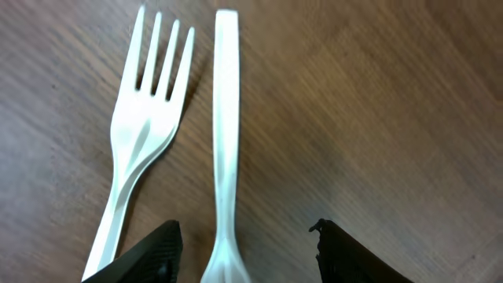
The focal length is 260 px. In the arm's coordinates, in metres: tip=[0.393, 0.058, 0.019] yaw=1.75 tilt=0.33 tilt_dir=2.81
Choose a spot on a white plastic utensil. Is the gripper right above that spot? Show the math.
White plastic utensil: at (225, 270)
Spot straight below the gripper: (239, 199)
Offset right in the image ≈ -0.007 m
Offset up in the image ≈ -0.036 m
Image right, in the arm's axes = (cos(yaw), sin(yaw)) = (cos(1.75), sin(1.75)) = (-0.178, 0.984)
Image up, in the arm's axes = (-sin(yaw), cos(yaw)) = (-0.984, -0.178)
Move = offset right * image right + offset up * image up = -0.007 * (-0.178, 0.984) + (-0.036) * (-0.984, -0.178) = (0.037, 0.000) m
Goal = tip + move = (0.393, 0.058) + (0.037, 0.000) = (0.430, 0.058) m
Length of the move = sqrt(0.037^2 + 0.000^2) = 0.037 m
Lined up (within 0.02 m)? 0.037 >= 0.02, so no
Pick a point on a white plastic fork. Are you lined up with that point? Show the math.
White plastic fork: at (145, 118)
Spot straight below the gripper: (239, 199)
Offset right in the image ≈ -0.041 m
Offset up in the image ≈ 0.040 m
Image right, in the arm's axes = (cos(yaw), sin(yaw)) = (cos(1.75), sin(1.75)) = (-0.178, 0.984)
Image up, in the arm's axes = (-sin(yaw), cos(yaw)) = (-0.984, -0.178)
Move = offset right * image right + offset up * image up = -0.041 * (-0.178, 0.984) + 0.040 * (-0.984, -0.178) = (-0.032, -0.047) m
Goal = tip + move = (0.393, 0.058) + (-0.032, -0.047) = (0.361, 0.011) m
Length of the move = sqrt((-0.032)^2 + (-0.047)^2) = 0.057 m
Lined up (within 0.02 m)? 0.057 >= 0.02, so no
